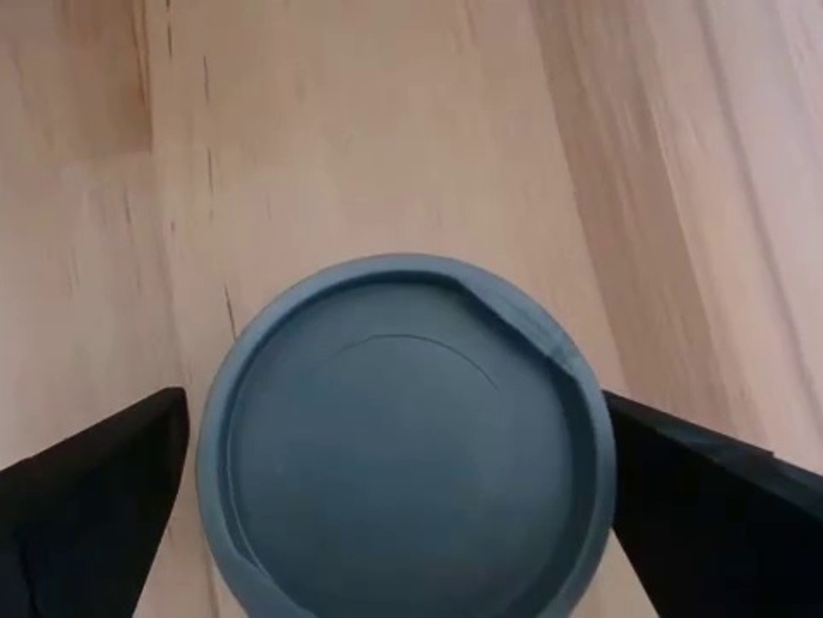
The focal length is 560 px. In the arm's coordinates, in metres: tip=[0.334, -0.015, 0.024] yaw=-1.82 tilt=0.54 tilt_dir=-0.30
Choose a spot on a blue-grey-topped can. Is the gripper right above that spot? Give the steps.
Blue-grey-topped can: pixel (403, 436)
Where the gripper would land: (390, 407)
Offset right in the picture ≈ -0.001 m
Offset up in the picture ≈ -0.004 m
Picture right, in the arm's axes = (cos(yaw), sin(yaw)) = (cos(-1.82), sin(-1.82)) = (-0.247, -0.969)
Picture up, in the arm's axes = (-sin(yaw), cos(yaw)) = (0.969, -0.247)
Move = offset right * picture right + offset up * picture up = -0.001 * (-0.247, -0.969) + (-0.004) * (0.969, -0.247) = (-0.004, 0.002) m
Goal = tip + move = (0.334, -0.015) + (-0.004, 0.002) = (0.330, -0.013) m
Length of the move = sqrt((-0.004)^2 + 0.002^2) = 0.004 m
Lined up (within 0.02 m)? 0.004 < 0.02, so yes
